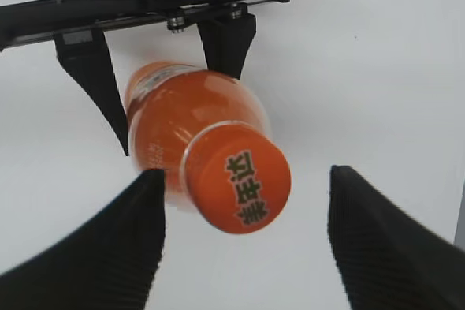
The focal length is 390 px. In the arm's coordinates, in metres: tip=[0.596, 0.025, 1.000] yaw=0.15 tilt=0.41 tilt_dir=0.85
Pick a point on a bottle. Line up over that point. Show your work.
Bottle: at (213, 179)
Spot straight below the gripper: (250, 198)
Error right in the image ≈ -0.014 m
Error up in the image ≈ 0.011 m
Image right, in the arm's axes = (cos(yaw), sin(yaw)) = (cos(0.15), sin(0.15)) = (0.989, 0.149)
Image up, in the arm's axes = (-sin(yaw), cos(yaw)) = (-0.149, 0.989)
Move = error right · image right + error up · image up = -0.014 · (0.989, 0.149) + 0.011 · (-0.149, 0.989) = (-0.015, 0.009) m
New position = tip + move = (0.596, 0.025) + (-0.015, 0.009) = (0.581, 0.034) m
Length of the move = √((-0.015)² + 0.009²) = 0.017 m
Lined up before the move (within 0.02 m)? 0.017 < 0.02, so yes
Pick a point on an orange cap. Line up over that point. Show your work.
Orange cap: at (237, 171)
Spot straight below the gripper: (250, 198)
Error right in the image ≈ -0.007 m
Error up in the image ≈ 0.012 m
Image right, in the arm's axes = (cos(yaw), sin(yaw)) = (cos(0.15), sin(0.15)) = (0.989, 0.149)
Image up, in the arm's axes = (-sin(yaw), cos(yaw)) = (-0.149, 0.989)
Move = error right · image right + error up · image up = -0.007 · (0.989, 0.149) + 0.012 · (-0.149, 0.989) = (-0.009, 0.011) m
New position = tip + move = (0.596, 0.025) + (-0.009, 0.011) = (0.587, 0.036) m
Length of the move = √((-0.009)² + 0.011²) = 0.014 m
Lined up before the move (within 0.02 m)? 0.014 < 0.02, so yes
